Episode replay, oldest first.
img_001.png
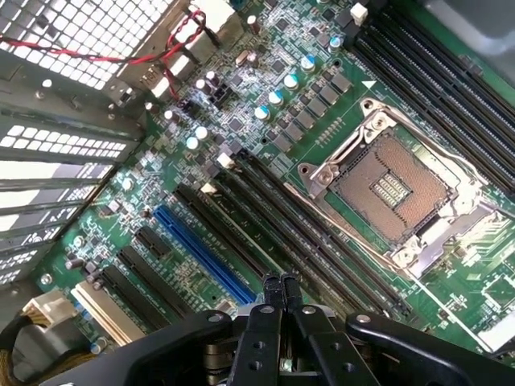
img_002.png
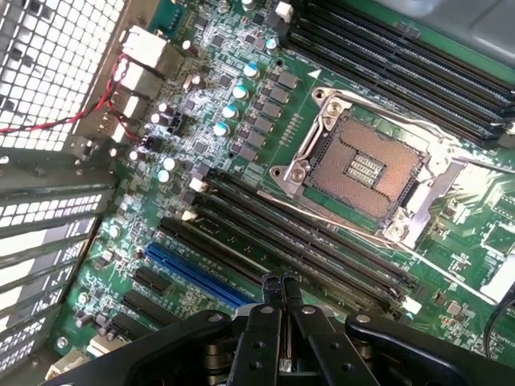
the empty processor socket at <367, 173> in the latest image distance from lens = 197 millimeters
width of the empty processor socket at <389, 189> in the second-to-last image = 58 millimeters
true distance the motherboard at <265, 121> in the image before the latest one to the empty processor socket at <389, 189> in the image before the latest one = 90 millimeters
